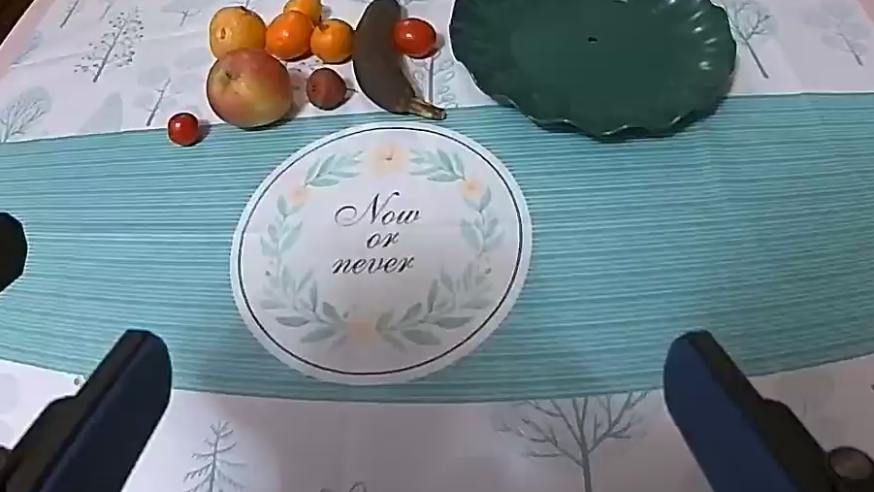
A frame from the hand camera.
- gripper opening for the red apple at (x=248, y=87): 0.070m
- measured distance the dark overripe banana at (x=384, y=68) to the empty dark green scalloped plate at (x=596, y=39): 0.182m
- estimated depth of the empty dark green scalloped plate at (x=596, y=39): 0.484m
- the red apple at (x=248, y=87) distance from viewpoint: 0.436m
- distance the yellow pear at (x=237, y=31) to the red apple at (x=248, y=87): 0.091m
